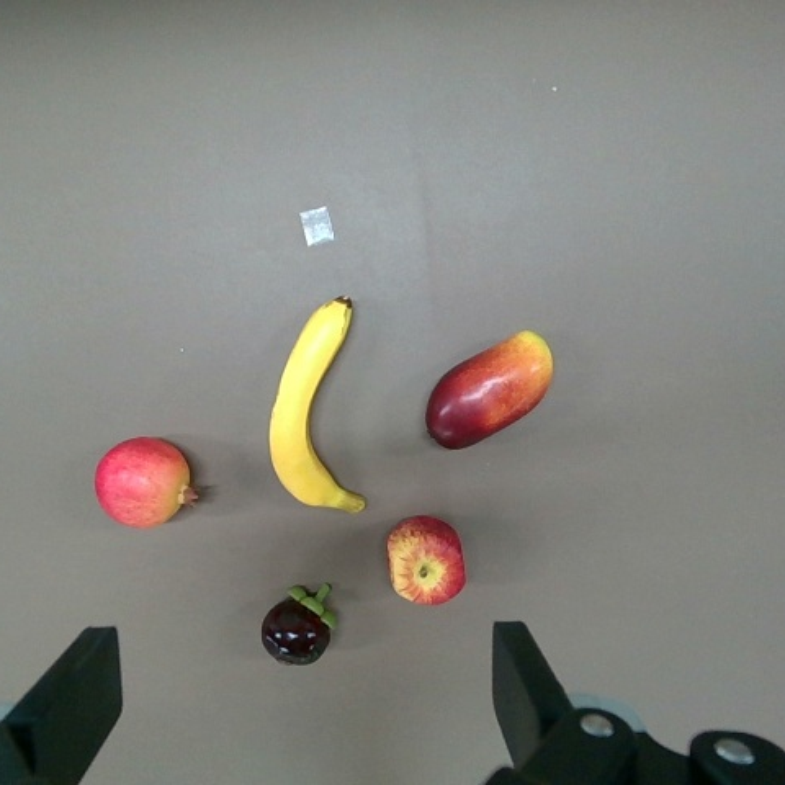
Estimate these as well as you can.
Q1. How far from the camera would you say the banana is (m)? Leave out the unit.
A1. 0.544

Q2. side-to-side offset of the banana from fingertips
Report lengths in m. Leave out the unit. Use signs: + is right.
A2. -0.029

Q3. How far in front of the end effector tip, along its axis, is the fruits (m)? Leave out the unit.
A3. 0.369

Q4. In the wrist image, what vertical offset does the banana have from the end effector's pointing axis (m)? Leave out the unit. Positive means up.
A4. +0.020

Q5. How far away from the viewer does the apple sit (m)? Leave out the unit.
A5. 0.520

